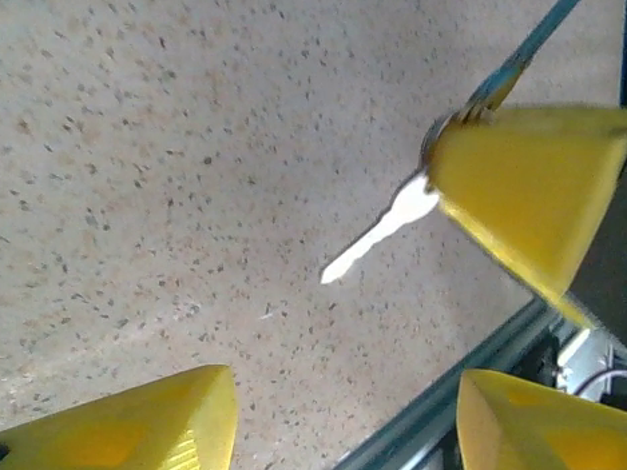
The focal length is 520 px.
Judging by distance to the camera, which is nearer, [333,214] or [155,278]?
[155,278]

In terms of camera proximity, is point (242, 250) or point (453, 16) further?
point (453, 16)

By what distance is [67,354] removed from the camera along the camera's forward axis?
188 mm

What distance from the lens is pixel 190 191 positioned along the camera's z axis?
0.210 metres

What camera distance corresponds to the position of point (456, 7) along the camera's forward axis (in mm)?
314

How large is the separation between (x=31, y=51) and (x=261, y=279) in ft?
0.425

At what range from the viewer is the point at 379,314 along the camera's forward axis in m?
0.312

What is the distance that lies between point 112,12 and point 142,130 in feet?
0.134

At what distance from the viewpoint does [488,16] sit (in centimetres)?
34.2

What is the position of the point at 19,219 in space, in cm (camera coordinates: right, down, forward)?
(-9.3, -0.5, 16.9)

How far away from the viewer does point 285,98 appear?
234mm

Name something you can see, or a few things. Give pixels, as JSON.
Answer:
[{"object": "key", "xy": [379, 235]}]

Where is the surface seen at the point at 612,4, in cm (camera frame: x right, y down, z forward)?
(30.9, -23.7, 50.5)

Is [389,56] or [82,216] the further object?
[389,56]

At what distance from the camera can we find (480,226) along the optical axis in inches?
4.42

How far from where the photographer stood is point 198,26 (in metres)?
0.198

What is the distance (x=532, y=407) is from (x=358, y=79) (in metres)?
0.219

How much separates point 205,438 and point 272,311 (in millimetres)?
174
